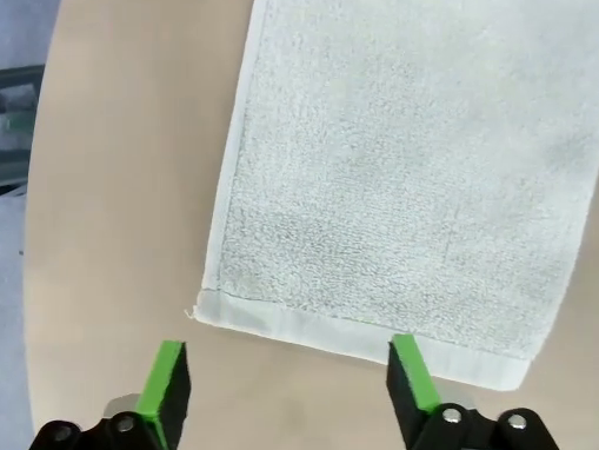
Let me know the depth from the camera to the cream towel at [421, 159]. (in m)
Looks like 0.191 meters.
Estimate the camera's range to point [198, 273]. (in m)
0.214 meters, roughly.
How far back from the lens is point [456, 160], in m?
Point [456, 160] sits about 0.190 meters away.
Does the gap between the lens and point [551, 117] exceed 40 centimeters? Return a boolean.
False
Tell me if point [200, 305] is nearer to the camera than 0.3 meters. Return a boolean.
True
